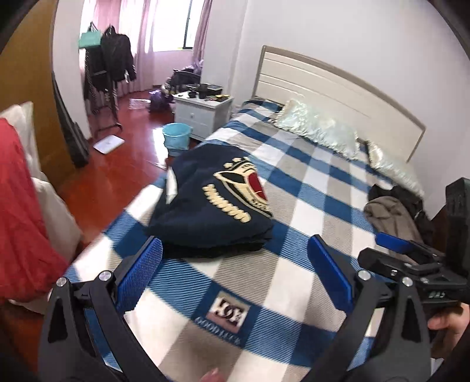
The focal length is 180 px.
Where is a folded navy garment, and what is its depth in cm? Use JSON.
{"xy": [206, 212], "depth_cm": 41.1}
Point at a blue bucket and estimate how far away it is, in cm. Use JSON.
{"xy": [176, 138], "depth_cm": 143.8}
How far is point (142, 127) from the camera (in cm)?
184.6
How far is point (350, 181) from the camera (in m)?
0.92
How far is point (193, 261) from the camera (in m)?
0.48
